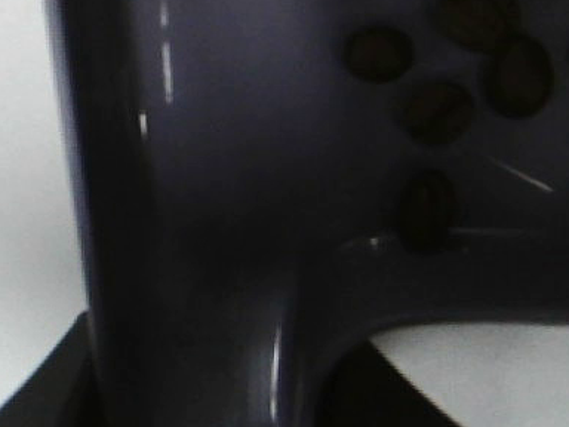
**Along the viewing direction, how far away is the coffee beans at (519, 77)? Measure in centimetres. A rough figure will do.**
I'd say 11 centimetres.

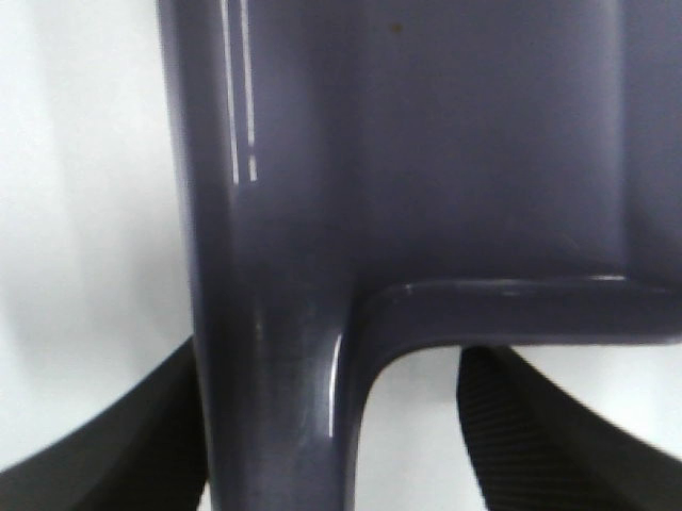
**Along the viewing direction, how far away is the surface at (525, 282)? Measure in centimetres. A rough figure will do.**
I'd say 13 centimetres.

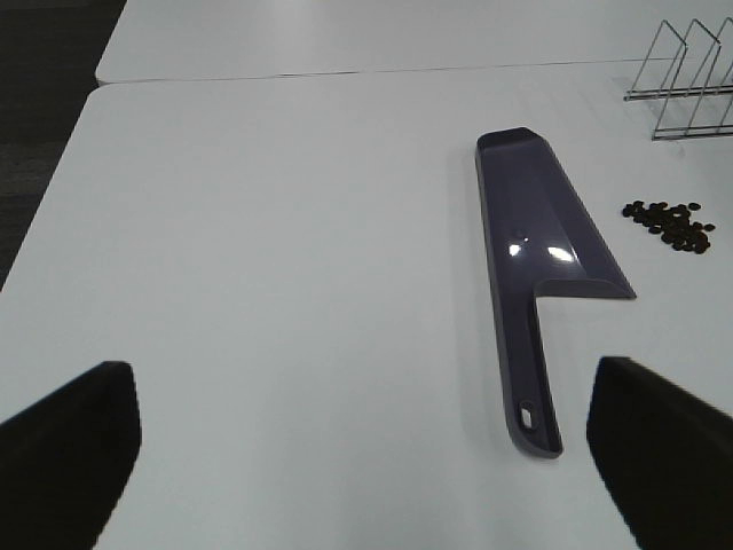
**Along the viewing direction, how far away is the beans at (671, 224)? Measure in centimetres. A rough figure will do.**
I'd say 51 centimetres.

